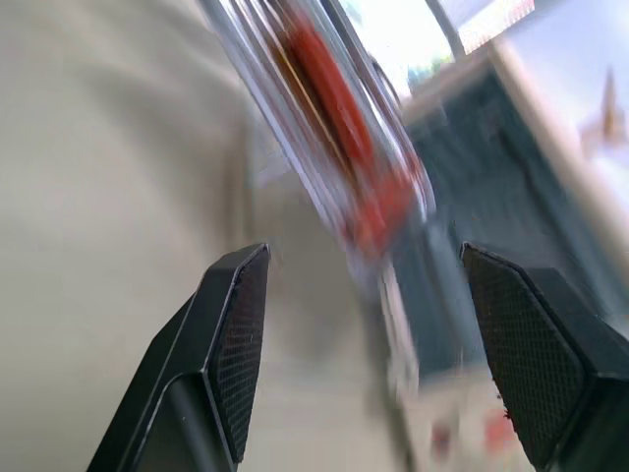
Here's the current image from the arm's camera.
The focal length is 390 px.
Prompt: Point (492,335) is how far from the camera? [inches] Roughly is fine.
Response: It's about 3 inches away.

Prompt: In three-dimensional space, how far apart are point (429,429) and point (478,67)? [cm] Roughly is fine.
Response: Looks like 28 centimetres.

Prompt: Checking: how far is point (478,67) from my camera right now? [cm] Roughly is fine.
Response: About 33 centimetres.

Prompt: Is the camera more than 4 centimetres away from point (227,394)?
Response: Yes.

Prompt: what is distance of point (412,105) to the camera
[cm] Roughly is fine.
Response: I'd say 37 centimetres.

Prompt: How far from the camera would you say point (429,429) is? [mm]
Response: Depth: 241 millimetres.

